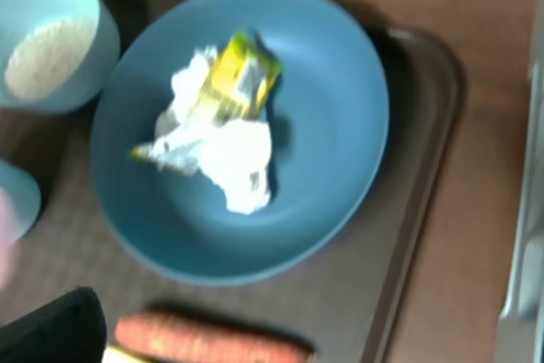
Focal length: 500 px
Query: If the gripper moves 40 cm in the direction it points, is it still short of the dark blue plate at column 208, row 244, or not?
Result: nope
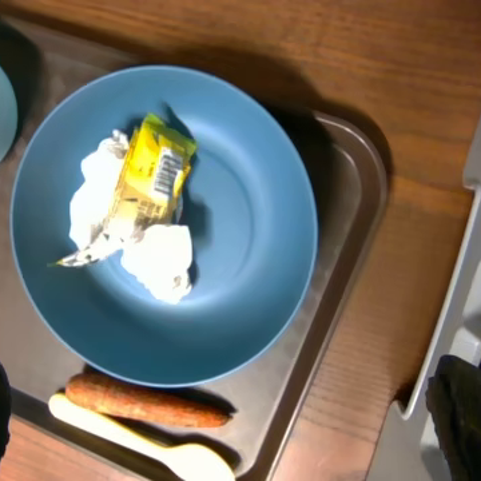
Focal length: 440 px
Query: If the gripper moves 37 cm in the direction it points, is it still short of the dark blue plate at column 163, row 345, or not?
Result: nope
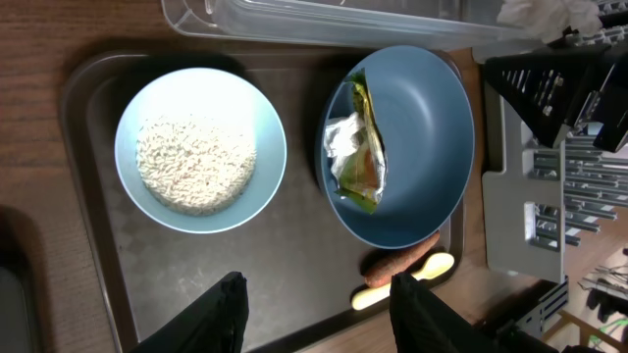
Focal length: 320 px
Query: If the gripper moves 20 cm in the direction it points, is it still short of the dark blue plate at column 424, row 117, or not?
Result: yep
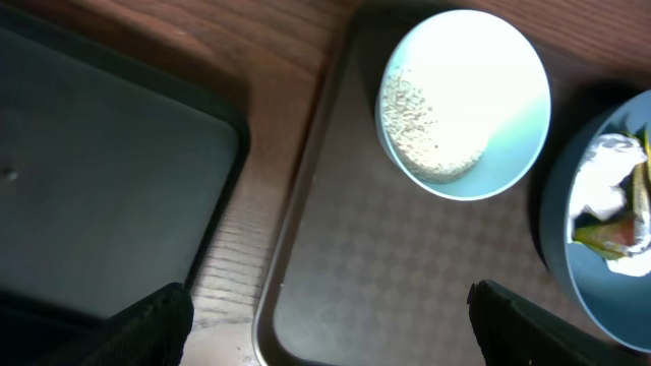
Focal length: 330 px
Query: If the gripper moves 23 cm in the direction it points, is it still short of the brown tray at column 388, row 248, or not?
Result: nope
